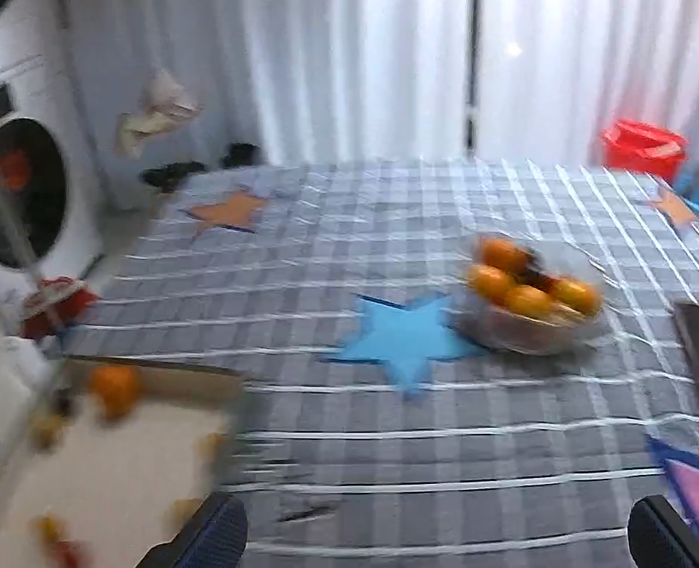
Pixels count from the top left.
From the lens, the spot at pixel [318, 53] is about 1.488 m away.
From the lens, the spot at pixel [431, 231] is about 0.503 m away.
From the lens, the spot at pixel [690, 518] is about 0.207 m away.
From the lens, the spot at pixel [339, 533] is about 0.247 m away.
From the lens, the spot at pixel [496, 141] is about 1.596 m away.
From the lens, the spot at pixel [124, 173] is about 1.881 m away.
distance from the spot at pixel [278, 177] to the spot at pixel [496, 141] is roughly 1.190 m
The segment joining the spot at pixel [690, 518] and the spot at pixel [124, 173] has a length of 2.196 m.
